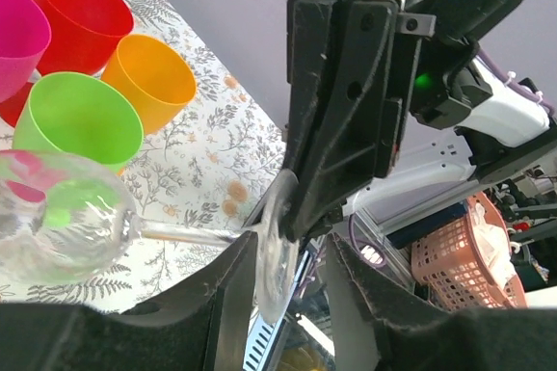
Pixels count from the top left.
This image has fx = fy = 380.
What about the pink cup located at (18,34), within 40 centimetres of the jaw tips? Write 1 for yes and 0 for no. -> 1
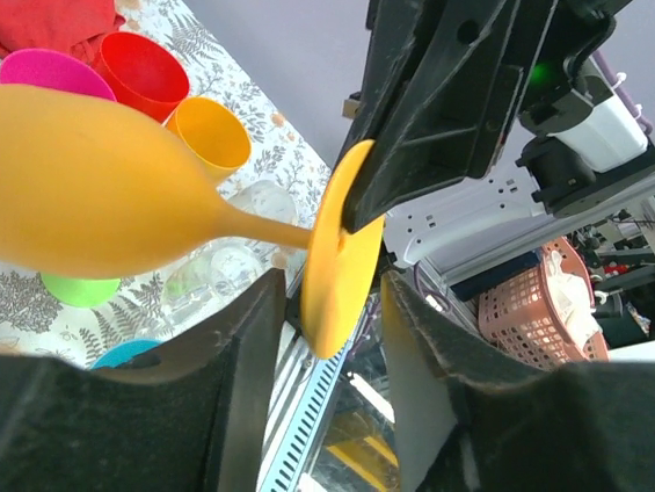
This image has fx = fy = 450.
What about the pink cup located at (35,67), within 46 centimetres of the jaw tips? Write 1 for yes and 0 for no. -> 1
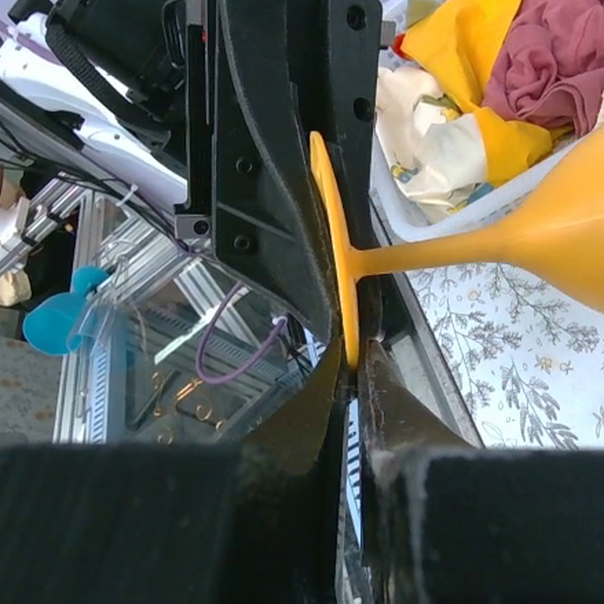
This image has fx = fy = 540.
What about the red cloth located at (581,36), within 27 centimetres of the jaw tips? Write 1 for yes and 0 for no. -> 0
